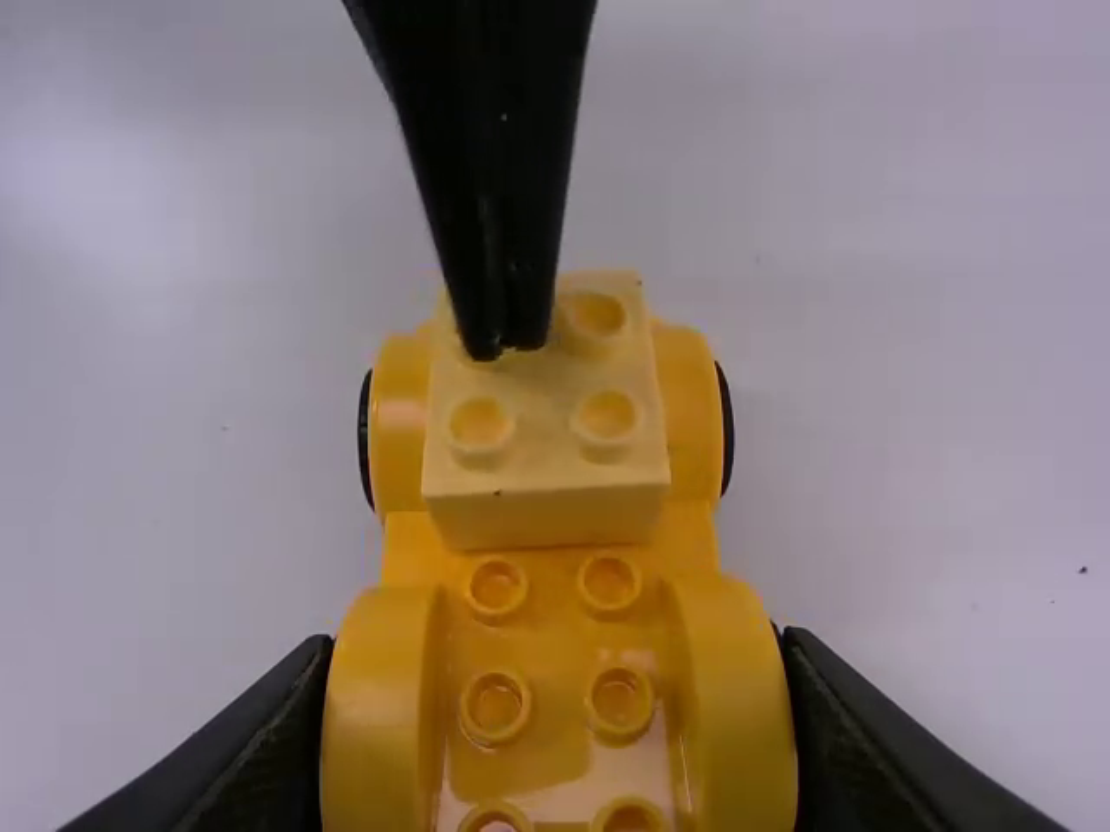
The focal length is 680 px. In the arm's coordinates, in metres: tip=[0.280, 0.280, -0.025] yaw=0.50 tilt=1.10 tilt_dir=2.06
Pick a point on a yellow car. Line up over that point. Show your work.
Yellow car: at (555, 550)
Spot straight below the gripper: (562, 673)
Gap right in the picture ≈ 0.000 m
Gap up in the picture ≈ 0.014 m
Picture right, in the arm's axes = (cos(yaw), sin(yaw)) = (cos(0.50), sin(0.50)) = (0.878, 0.479)
Picture up, in the arm's axes = (-sin(yaw), cos(yaw)) = (-0.479, 0.878)
Move = gap right · picture right + gap up · picture up = 0.000 · (0.878, 0.479) + 0.014 · (-0.479, 0.878) = (-0.007, 0.012) m
Goal = tip + move = (0.280, 0.280) + (-0.007, 0.012) = (0.273, 0.292) m
Distance to move = √((-0.007)² + 0.012²) = 0.014 m
Already lined up (within 0.02 m)? 0.014 < 0.02, so yes
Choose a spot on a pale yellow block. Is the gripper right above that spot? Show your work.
Pale yellow block: at (548, 390)
Spot straight below the gripper: (562, 673)
Gap right in the picture ≈ -0.002 m
Gap up in the picture ≈ 0.028 m
Picture right, in the arm's axes = (cos(yaw), sin(yaw)) = (cos(0.50), sin(0.50)) = (0.878, 0.479)
Picture up, in the arm's axes = (-sin(yaw), cos(yaw)) = (-0.479, 0.878)
Move = gap right · picture right + gap up · picture up = -0.002 · (0.878, 0.479) + 0.028 · (-0.479, 0.878) = (-0.015, 0.024) m
Goal = tip + move = (0.280, 0.280) + (-0.015, 0.024) = (0.265, 0.304) m
Distance to move = √((-0.015)² + 0.024²) = 0.028 m
Lined up (within 0.02 m)? 0.028 ≥ 0.02, so no
